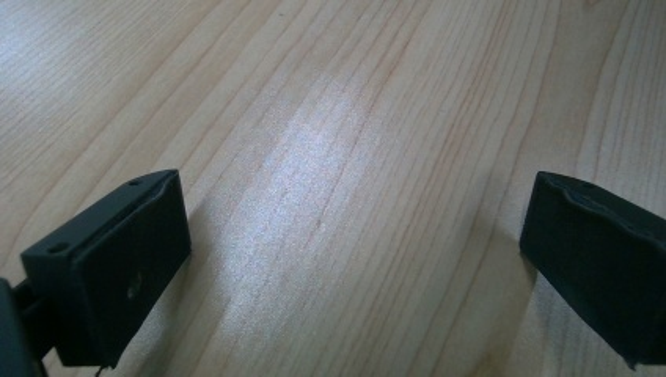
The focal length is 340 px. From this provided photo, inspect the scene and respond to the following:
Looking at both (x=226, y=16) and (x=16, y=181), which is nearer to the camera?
(x=16, y=181)

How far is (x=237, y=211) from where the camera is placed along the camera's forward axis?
0.322ft

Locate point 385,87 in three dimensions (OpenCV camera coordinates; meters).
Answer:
(0.019, -0.034, 0.116)

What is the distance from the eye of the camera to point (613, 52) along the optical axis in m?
0.124

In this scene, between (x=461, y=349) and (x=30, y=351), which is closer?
(x=30, y=351)

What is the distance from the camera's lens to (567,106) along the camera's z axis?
11.5cm

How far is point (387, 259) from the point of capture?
94 millimetres

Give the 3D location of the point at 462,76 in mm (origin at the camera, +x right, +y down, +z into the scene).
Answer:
(46, -39, 119)

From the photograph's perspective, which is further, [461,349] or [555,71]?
[555,71]

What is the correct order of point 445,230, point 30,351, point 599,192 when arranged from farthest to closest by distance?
point 445,230 > point 599,192 > point 30,351

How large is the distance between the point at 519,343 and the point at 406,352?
0.029 m

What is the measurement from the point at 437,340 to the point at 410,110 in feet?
0.228

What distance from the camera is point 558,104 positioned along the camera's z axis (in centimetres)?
11.5

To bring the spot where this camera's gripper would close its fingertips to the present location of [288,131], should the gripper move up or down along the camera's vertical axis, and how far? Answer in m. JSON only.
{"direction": "up", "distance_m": 0.025}

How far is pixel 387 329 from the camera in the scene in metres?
0.087

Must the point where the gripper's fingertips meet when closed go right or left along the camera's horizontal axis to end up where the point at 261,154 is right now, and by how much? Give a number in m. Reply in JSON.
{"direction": "left", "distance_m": 0.032}

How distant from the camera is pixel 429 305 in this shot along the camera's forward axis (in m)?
0.089

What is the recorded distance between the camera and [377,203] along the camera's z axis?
0.100m

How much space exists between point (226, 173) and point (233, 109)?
0.023 m

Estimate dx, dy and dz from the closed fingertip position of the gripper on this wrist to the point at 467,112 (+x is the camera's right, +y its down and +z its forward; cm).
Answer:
(3.5, -3.2, 0.1)

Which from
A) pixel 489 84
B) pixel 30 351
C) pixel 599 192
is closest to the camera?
pixel 30 351

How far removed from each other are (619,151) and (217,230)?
127 millimetres

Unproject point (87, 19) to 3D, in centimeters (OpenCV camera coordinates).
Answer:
(-9.2, -6.3, 12.7)

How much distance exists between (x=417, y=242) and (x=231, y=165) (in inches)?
2.34

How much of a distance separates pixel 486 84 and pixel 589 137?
0.037 metres

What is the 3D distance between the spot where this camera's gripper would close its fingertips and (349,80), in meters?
0.044

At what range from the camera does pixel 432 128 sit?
110 millimetres
